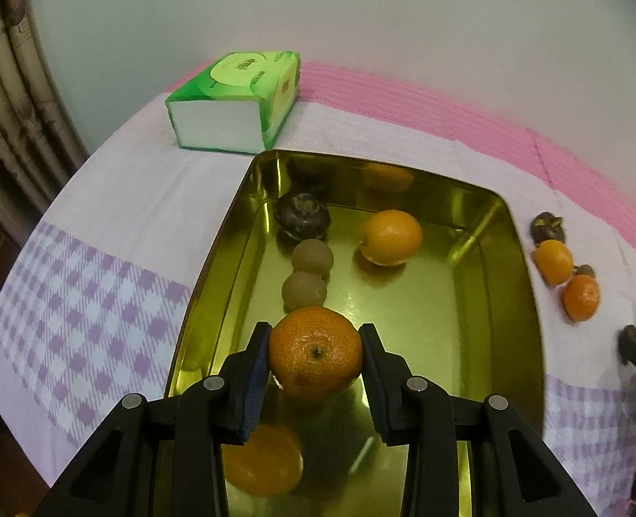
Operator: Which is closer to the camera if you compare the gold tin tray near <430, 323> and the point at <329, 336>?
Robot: the point at <329, 336>
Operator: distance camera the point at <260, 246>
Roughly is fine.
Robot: 0.18 meters
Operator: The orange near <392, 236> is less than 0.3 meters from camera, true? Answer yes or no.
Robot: yes
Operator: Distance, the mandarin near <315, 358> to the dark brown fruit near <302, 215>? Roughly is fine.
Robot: 0.10 meters
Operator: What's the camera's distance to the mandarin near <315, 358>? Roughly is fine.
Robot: 0.09 meters
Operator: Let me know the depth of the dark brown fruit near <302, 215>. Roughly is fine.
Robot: 0.17 meters
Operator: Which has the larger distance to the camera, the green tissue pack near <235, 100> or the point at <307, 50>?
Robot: the point at <307, 50>
